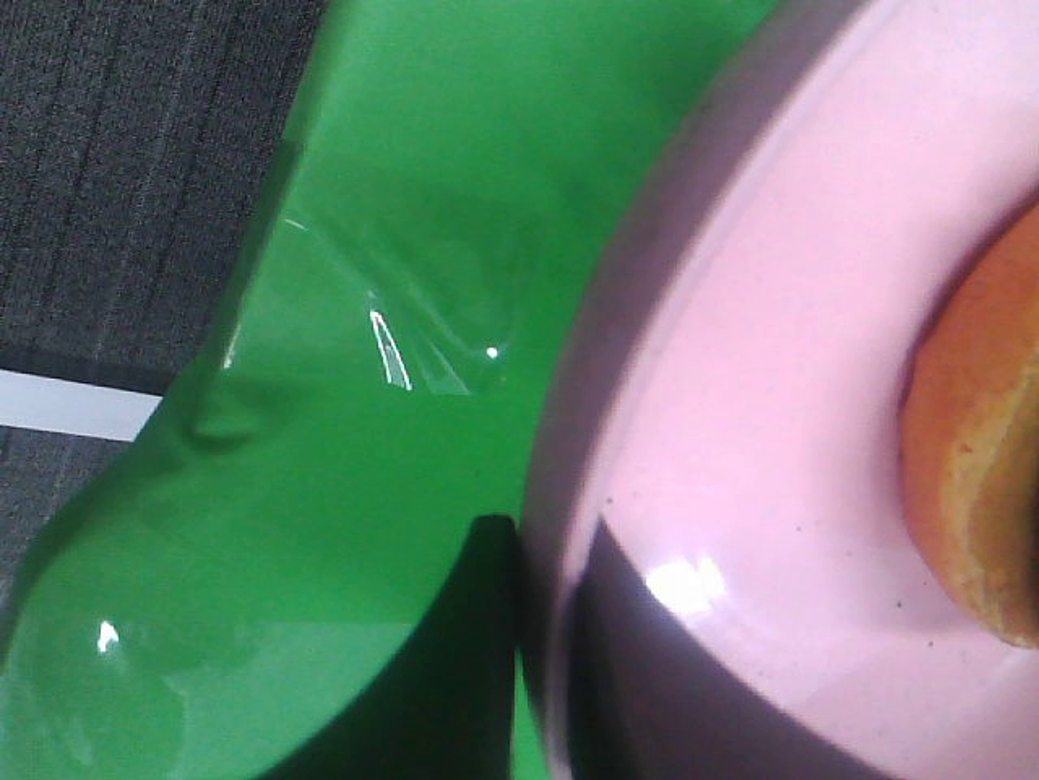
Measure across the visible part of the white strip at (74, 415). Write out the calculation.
Real span ≈ 5.0 cm
Edge pixels: (72, 433), (80, 384)
Span in pixels = √((80 - 72)² + (433 - 384)²) = 50 px
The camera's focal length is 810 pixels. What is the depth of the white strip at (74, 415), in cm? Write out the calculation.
Distance = focal length · real span / span in pixels = 810 · 5.0 / 50 = 81.0 cm
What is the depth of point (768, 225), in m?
0.110
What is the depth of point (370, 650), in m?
0.266
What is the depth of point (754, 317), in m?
0.117
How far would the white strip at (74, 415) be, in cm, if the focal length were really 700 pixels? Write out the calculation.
Distance = focal length · real span / span in pixels = 700 · 5.0 / 50 = 70.0 cm
